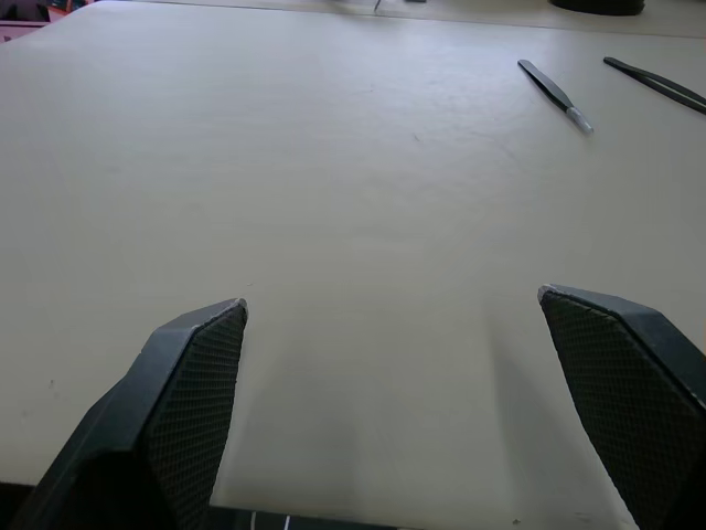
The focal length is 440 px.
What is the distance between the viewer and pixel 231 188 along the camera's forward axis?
7.13 inches

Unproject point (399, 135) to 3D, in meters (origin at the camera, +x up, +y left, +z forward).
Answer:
(0.065, -0.024, 0.220)

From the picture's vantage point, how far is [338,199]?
0.583ft

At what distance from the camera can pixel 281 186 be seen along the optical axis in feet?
0.603

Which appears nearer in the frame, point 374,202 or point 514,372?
point 514,372

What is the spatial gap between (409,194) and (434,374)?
0.086 meters

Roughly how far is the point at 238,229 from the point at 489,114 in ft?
0.517

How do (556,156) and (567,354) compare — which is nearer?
(567,354)

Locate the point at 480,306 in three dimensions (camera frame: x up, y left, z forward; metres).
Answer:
(-0.013, -0.040, 0.137)

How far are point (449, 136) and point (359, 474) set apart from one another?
0.172 m

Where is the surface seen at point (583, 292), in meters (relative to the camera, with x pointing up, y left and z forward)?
(-0.006, -0.048, 0.090)

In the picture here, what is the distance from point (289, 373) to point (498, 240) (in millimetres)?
92

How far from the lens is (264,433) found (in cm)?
10.6

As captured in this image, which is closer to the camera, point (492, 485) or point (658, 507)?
point (658, 507)

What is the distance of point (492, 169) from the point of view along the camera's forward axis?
199 millimetres

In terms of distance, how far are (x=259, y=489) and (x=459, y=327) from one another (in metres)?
0.070

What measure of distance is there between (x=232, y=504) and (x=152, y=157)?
15.8 centimetres

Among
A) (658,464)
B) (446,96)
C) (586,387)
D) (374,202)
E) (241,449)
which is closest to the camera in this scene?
(658,464)

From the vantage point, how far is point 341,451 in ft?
0.342

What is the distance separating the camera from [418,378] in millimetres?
118

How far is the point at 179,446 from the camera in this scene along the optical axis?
0.064 m

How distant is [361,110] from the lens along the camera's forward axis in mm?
239

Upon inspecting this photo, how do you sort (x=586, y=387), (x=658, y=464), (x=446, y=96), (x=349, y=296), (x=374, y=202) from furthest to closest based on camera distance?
(x=446, y=96) > (x=374, y=202) > (x=349, y=296) > (x=586, y=387) > (x=658, y=464)
